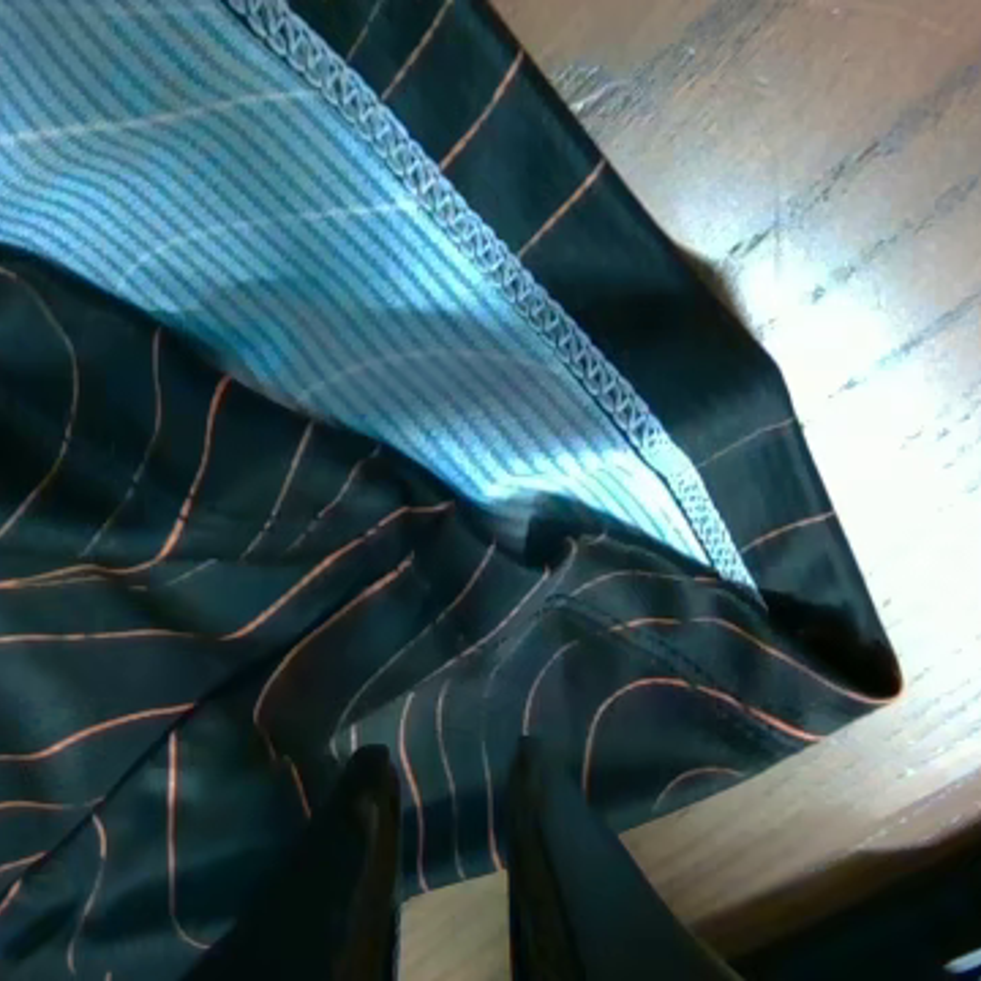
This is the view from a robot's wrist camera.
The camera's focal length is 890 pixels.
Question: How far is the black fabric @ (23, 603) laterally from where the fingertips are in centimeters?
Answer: Left 6.9 centimeters

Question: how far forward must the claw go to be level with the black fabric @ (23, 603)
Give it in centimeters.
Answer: 4.9 centimeters

